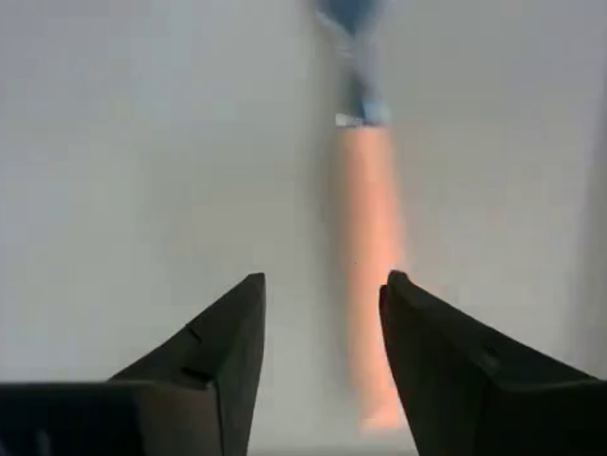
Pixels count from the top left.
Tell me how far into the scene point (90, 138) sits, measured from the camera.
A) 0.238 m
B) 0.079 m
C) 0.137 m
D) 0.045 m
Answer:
C
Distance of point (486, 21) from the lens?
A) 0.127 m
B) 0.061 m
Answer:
A
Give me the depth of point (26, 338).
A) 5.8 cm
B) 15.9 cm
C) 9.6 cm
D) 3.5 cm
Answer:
B
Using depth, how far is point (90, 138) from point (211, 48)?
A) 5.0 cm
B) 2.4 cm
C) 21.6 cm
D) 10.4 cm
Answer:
A
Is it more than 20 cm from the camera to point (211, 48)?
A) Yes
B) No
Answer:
B
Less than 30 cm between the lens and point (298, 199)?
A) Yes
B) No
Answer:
A
